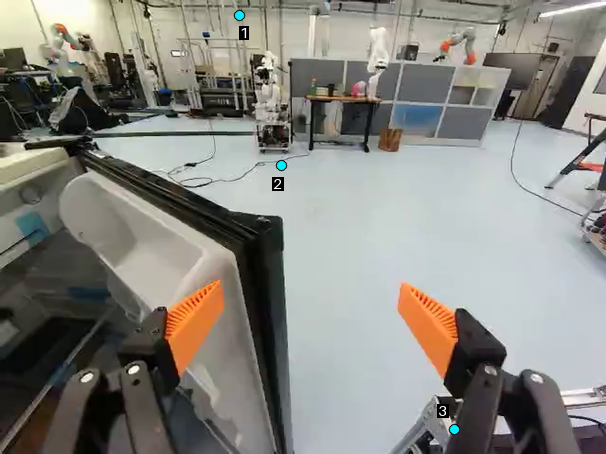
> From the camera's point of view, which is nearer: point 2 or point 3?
point 3
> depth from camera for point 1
610 centimetres
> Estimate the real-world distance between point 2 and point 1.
639 centimetres
